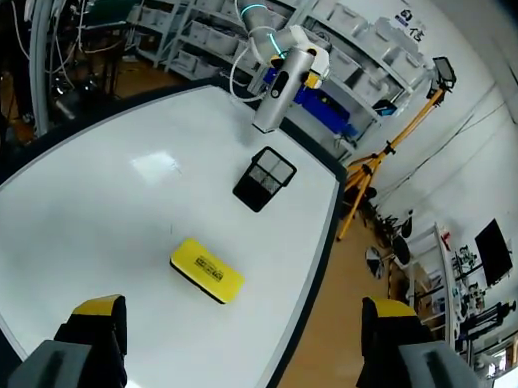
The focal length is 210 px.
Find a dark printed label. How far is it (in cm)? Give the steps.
Position in the image: (208, 262)
Edges: (198, 258), (220, 278)
Size in the image = √((220 - 198)² + (278 - 258)²) = 30 px
Physical size ≈ 4.4 cm
Depth = focal length · physical size / size in the image = 210 · 4.4 / 30 = 30.8 cm
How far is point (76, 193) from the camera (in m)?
0.277
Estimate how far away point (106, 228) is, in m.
0.278
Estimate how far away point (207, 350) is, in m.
0.248
